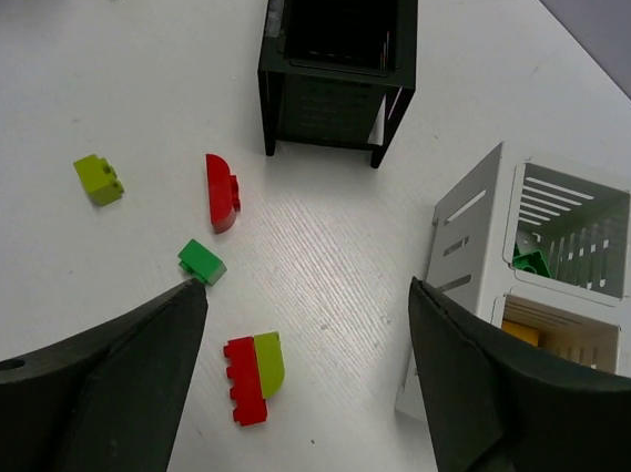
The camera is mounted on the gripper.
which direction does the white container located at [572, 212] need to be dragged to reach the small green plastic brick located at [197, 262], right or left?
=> left
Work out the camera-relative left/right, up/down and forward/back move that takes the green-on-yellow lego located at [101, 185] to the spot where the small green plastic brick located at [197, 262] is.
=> 8.3 cm to the right, 6.3 cm down and 1.0 cm back
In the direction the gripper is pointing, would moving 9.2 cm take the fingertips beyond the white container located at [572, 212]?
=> no
